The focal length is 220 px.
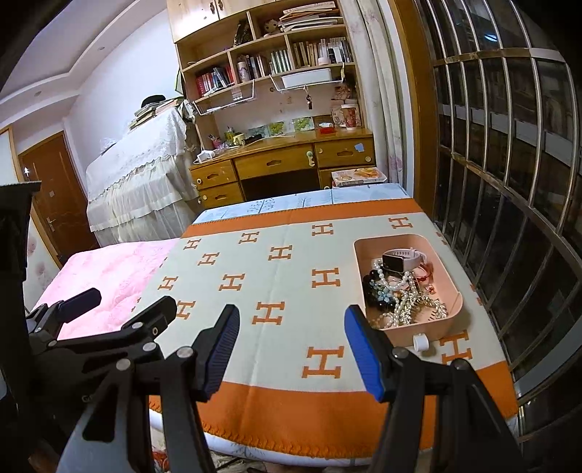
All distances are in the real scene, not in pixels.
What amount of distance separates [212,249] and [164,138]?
132.0cm

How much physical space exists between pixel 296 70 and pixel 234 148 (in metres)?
0.700

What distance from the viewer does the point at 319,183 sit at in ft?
4.258

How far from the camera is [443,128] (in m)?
0.674

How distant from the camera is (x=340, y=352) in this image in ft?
0.833

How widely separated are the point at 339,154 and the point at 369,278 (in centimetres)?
101.9

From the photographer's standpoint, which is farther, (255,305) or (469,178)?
(469,178)

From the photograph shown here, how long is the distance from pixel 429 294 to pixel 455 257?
0.365 feet

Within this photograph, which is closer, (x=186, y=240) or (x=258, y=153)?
(x=186, y=240)

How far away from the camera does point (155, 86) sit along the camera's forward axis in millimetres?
1255

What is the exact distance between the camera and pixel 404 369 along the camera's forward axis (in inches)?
2.60

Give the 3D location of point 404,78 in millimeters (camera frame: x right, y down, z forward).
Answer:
(535, -819, 717)

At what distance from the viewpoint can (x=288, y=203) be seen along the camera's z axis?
62.9 centimetres

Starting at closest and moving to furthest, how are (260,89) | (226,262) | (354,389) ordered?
(354,389) < (226,262) < (260,89)

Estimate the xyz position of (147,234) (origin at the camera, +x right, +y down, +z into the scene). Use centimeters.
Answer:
(-117.6, -13.2, 154.4)

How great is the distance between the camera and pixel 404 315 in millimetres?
254

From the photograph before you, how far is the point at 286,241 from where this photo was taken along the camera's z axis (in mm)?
476

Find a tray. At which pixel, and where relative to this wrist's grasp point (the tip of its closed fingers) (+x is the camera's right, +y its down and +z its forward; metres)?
(451, 309), offset (0.214, 0.043, 0.106)
